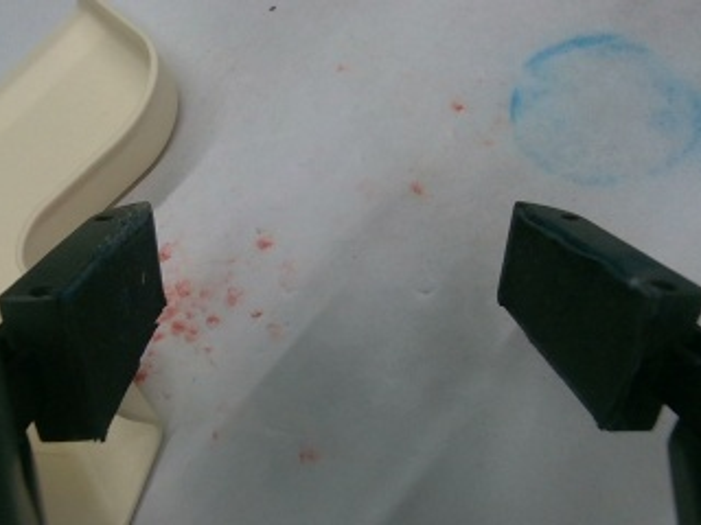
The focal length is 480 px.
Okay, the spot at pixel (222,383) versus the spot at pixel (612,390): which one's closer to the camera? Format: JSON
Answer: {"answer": "spot at pixel (612,390)"}
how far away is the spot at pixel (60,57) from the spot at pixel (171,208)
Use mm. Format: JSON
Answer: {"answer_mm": 100}
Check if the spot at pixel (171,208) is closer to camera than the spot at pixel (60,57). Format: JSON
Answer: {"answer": true}
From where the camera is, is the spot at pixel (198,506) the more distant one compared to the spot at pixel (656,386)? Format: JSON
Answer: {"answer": true}
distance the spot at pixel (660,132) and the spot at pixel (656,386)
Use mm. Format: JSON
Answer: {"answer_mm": 80}
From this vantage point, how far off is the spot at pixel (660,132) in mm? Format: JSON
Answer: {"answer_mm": 127}
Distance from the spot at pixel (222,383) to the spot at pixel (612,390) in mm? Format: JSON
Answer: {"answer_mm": 88}
